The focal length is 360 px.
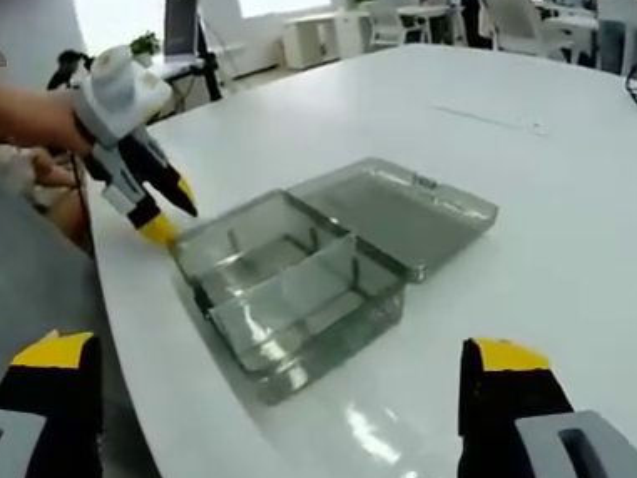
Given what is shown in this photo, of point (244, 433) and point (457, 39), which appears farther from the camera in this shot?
point (457, 39)

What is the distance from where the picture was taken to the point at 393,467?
0.163 meters

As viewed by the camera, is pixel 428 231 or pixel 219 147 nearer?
pixel 428 231

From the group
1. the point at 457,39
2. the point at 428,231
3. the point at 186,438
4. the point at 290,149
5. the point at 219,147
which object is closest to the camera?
the point at 186,438

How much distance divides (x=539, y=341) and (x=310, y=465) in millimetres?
166

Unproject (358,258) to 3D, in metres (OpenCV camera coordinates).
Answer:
(0.030, 0.014, 0.260)

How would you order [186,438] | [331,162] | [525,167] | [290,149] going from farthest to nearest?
1. [290,149]
2. [331,162]
3. [525,167]
4. [186,438]

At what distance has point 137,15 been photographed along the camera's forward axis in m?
3.525

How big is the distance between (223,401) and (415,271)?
15.1 cm

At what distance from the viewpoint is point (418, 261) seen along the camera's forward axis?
251 millimetres

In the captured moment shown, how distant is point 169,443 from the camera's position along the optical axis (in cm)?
18.4

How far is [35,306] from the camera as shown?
223mm

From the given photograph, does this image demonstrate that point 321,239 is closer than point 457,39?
Yes

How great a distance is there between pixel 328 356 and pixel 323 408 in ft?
0.112

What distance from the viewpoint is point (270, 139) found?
566 mm

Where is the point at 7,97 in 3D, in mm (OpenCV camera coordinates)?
(-283, -118, 209)

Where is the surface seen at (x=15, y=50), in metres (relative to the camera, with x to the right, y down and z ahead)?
(-3.960, -2.317, 2.846)

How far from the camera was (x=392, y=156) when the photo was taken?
450mm

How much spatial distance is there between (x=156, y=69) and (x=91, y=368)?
1.097 m

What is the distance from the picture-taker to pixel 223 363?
235 millimetres

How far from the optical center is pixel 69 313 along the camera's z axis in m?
0.261

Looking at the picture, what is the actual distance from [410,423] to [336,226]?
15.7 cm

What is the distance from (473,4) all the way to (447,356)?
391.5 centimetres
